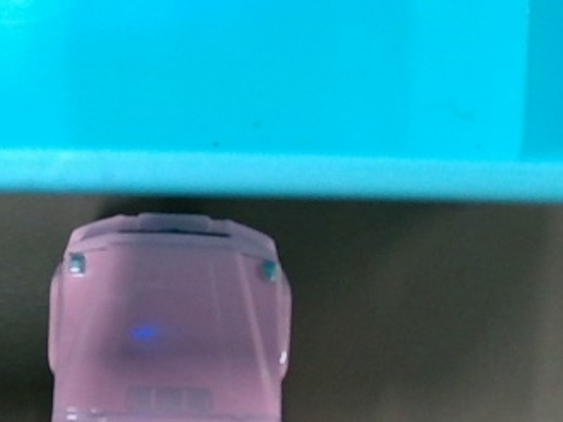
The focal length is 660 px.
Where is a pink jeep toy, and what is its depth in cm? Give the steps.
Location: (168, 304)
Opposite edges: (50, 357), (287, 357)
Span in the image = 287 - 50 = 237 px
Real span: about 4.9 cm
Depth = focal length * real span / span in the image = 660 * 4.9 / 237 = 13.6 cm
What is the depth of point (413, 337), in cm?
17.0
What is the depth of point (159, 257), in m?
0.135
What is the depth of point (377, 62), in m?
0.163
